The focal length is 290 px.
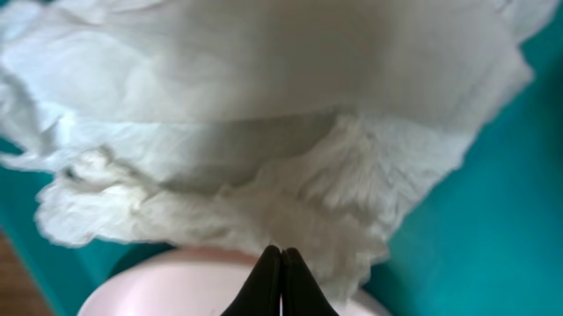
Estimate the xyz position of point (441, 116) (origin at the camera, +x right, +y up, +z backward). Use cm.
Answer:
(5.0, 1.3, -8.9)

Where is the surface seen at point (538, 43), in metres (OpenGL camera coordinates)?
(0.075, 0.034, -0.083)

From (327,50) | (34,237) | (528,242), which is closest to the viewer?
(327,50)

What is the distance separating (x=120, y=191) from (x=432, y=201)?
119mm

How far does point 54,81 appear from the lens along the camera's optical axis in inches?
3.68

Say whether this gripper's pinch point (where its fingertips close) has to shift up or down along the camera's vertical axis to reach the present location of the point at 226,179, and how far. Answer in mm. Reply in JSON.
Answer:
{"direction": "up", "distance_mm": 26}

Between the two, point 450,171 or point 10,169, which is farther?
point 10,169

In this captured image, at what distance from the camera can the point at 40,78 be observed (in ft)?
0.307

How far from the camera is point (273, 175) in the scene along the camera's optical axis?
0.344ft

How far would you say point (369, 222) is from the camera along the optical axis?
0.107m

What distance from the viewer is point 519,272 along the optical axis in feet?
0.382

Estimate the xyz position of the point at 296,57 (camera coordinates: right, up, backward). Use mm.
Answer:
(4, 32, -90)

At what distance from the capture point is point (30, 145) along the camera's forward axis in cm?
10.9

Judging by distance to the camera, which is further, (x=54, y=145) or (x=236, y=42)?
(x=54, y=145)

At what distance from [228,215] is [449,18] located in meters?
0.091

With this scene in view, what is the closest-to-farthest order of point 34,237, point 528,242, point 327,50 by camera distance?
point 327,50 < point 528,242 < point 34,237

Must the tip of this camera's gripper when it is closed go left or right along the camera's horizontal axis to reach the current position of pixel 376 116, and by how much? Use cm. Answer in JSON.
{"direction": "right", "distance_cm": 3.2}

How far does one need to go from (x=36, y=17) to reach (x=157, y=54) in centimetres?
3.7

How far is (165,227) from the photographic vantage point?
0.111m

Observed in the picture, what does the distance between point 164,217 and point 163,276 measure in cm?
4.8

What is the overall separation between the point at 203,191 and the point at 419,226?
8.7 cm

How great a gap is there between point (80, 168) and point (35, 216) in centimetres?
5.2

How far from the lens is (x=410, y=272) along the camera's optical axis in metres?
0.124

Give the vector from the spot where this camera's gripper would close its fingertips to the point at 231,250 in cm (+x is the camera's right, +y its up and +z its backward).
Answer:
(-1.9, -0.2, -1.6)

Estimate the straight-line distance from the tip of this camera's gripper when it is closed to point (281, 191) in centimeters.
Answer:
2.4

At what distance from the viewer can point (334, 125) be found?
0.097m

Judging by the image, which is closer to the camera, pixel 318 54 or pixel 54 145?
pixel 318 54
